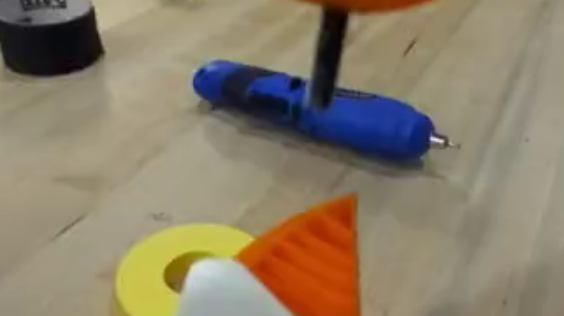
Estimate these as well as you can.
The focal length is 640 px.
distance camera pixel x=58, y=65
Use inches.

Approximately 23.5 inches.

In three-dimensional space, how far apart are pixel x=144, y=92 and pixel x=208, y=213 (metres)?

Roughly 0.182 metres.

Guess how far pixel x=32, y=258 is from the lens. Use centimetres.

Estimated at 40.6 centimetres.

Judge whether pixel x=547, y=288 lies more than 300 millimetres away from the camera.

yes

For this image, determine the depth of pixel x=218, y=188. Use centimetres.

It's roughly 46.8 centimetres from the lens.

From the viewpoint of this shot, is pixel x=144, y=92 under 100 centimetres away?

yes

